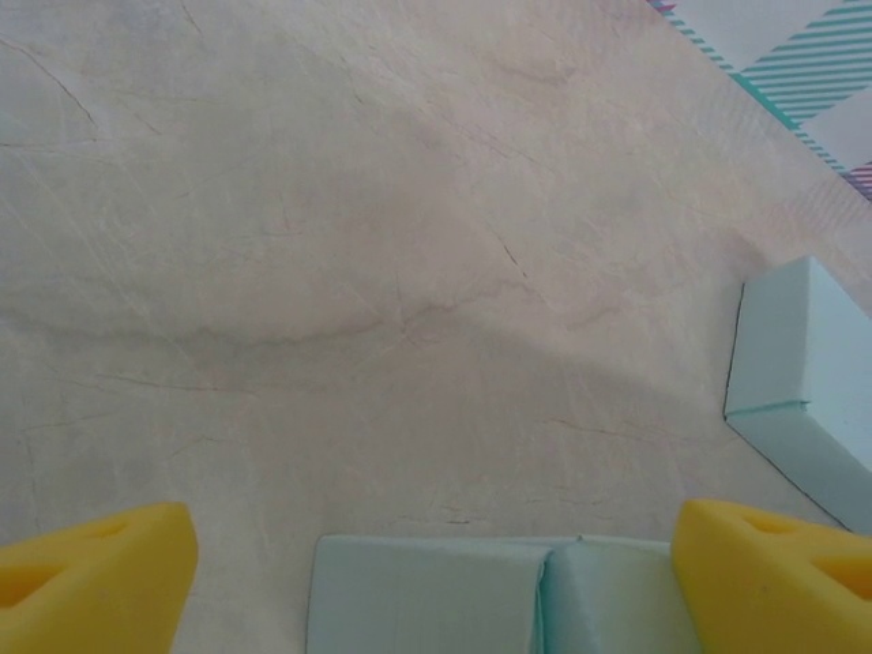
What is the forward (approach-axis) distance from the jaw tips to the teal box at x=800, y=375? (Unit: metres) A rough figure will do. About 0.16 metres along the axis.
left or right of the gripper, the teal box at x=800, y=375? Going by the photo, right.
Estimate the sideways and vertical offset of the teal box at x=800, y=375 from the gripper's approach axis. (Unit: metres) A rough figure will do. Shift 0.18 metres to the right and 0.06 metres down.
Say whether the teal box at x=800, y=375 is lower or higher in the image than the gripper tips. The teal box at x=800, y=375 is higher in the image.
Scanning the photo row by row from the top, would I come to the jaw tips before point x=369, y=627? Yes.
